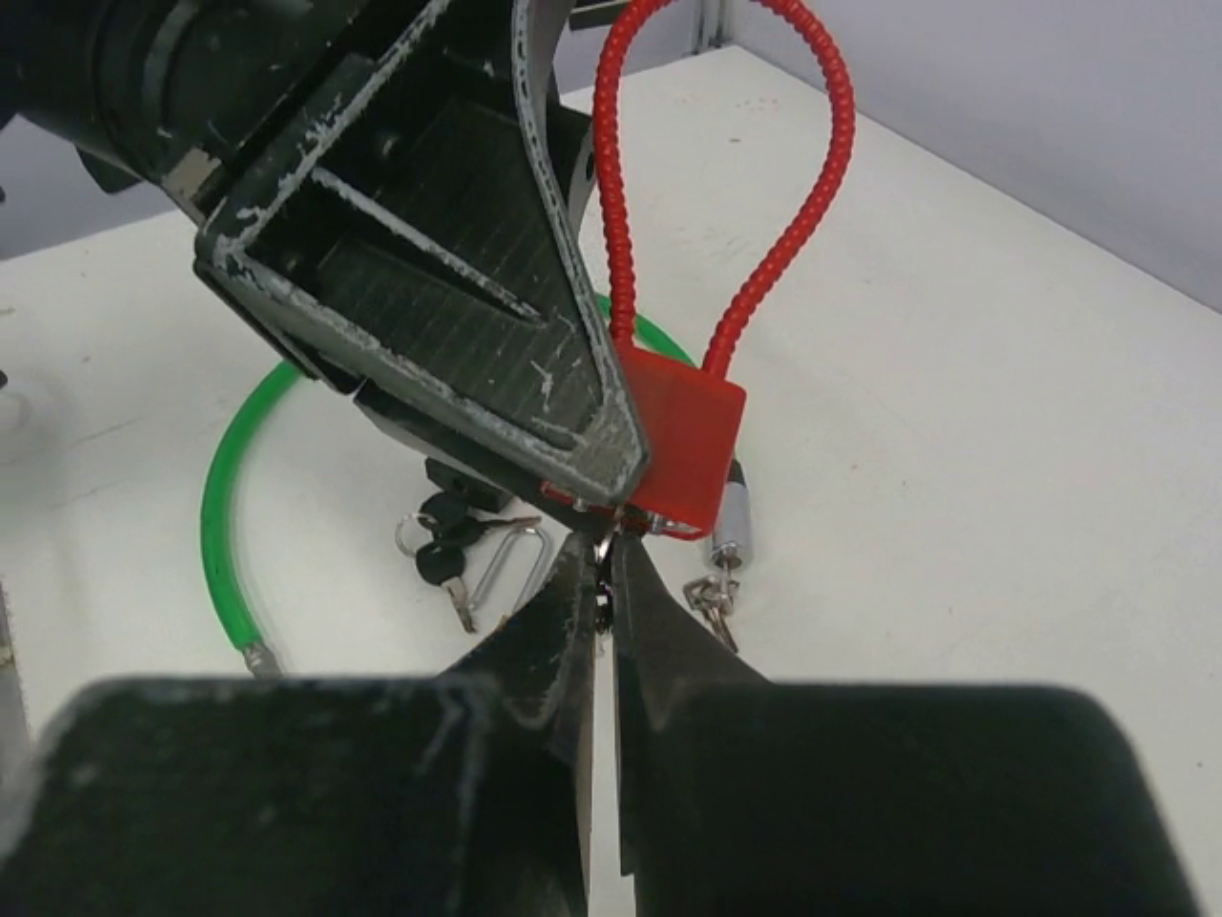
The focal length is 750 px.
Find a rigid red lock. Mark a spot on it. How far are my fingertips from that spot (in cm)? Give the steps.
Where the fingertips would meet: at (606, 552), depth ≈ 14.9 cm
Rigid red lock: at (690, 409), depth ≈ 14.0 cm
Forward = object depth - fingertip depth = 14.0 - 14.9 = -0.9 cm
Right of the fingertips ≈ 1.6 cm
Down from the fingertips ≈ -2.8 cm
Straight-line distance = √(forward² + right² + down²) = √((-0.9)² + 1.6² + (-2.8)²) = 3.3 cm
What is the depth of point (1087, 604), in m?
0.354
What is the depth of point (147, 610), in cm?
34.5
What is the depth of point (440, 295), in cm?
13.9
